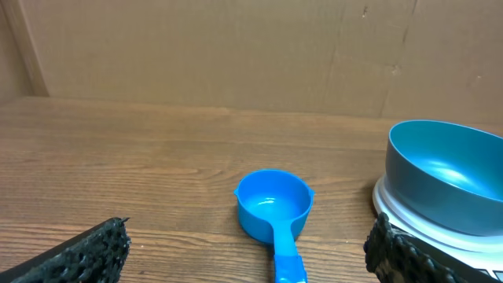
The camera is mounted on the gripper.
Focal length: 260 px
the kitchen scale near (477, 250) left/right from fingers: right 9.3 inches
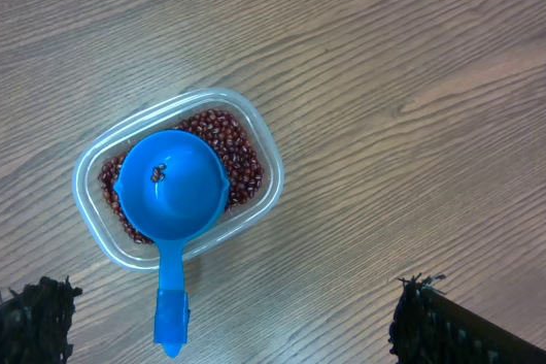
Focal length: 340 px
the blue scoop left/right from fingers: left 2.2 inches
